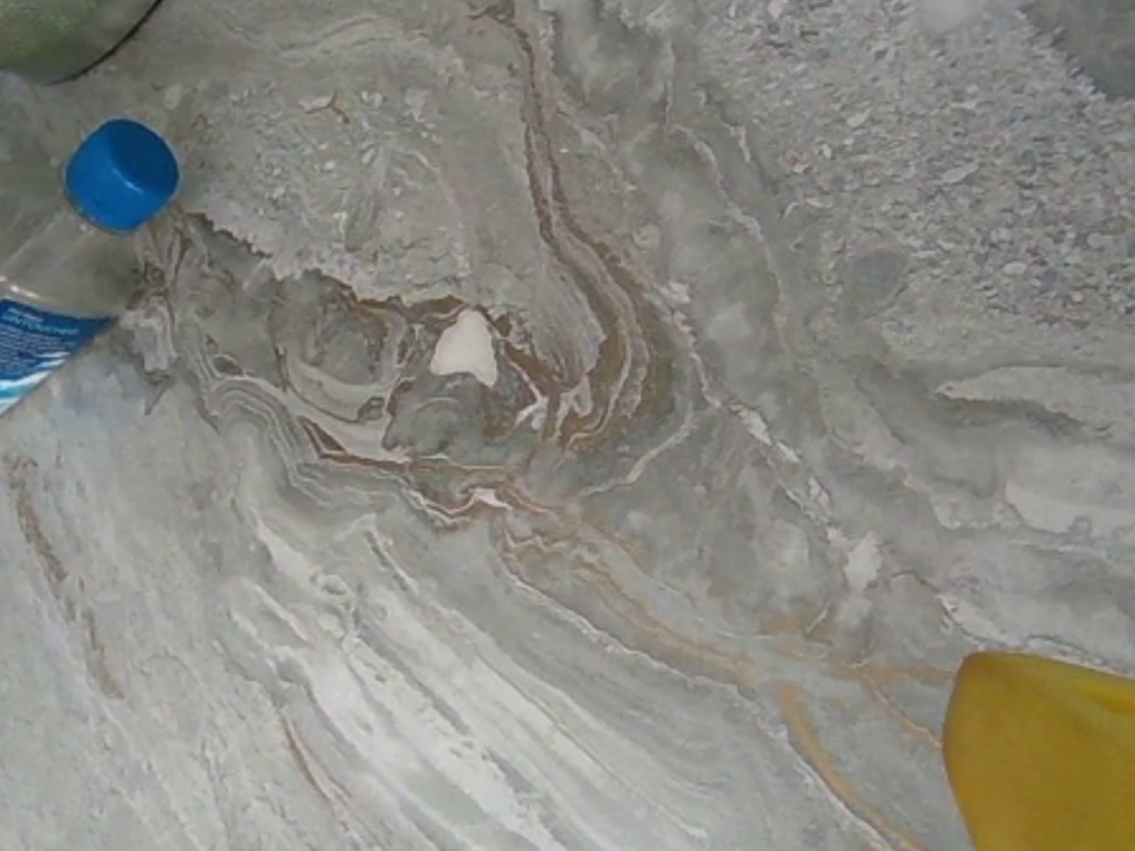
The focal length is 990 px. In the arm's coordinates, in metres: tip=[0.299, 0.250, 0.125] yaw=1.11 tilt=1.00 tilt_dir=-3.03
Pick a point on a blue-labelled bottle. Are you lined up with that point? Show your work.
Blue-labelled bottle: pixel (29, 272)
Where the gripper would land if it went straight down: (861, 693)
Error right in the picture ~ -0.224 m
Error up in the picture ~ 0.130 m
Picture right, in the arm's axes = (cos(yaw), sin(yaw)) = (cos(1.11), sin(1.11)) = (0.445, 0.896)
Picture up, in the arm's axes = (-sin(yaw), cos(yaw)) = (-0.896, 0.445)
Move = error right * picture right + error up * picture up = -0.224 * (0.445, 0.896) + 0.130 * (-0.896, 0.445) = (-0.216, -0.143) m
Goal = tip + move = (0.299, 0.250) + (-0.216, -0.143) = (0.083, 0.107) m
Length of the move = sqrt((-0.216)**2 + (-0.143)**2) = 0.259 m
Lined up (within 0.02 m)? 0.259 >= 0.02, so no
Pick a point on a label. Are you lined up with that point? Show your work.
Label: pixel (19, 345)
Where the gripper would land if it went straight down: (861, 693)
Error right in the picture ~ -0.248 m
Error up in the picture ~ 0.113 m
Picture right, in the arm's axes = (cos(yaw), sin(yaw)) = (cos(1.11), sin(1.11)) = (0.445, 0.896)
Picture up, in the arm's axes = (-sin(yaw), cos(yaw)) = (-0.896, 0.445)
Move = error right * picture right + error up * picture up = -0.248 * (0.445, 0.896) + 0.113 * (-0.896, 0.445) = (-0.212, -0.172) m
Goal = tip + move = (0.299, 0.250) + (-0.212, -0.172) = (0.087, 0.078) m
Length of the move = sqrt((-0.212)**2 + (-0.172)**2) = 0.273 m
Lined up (within 0.02 m)? 0.273 >= 0.02, so no
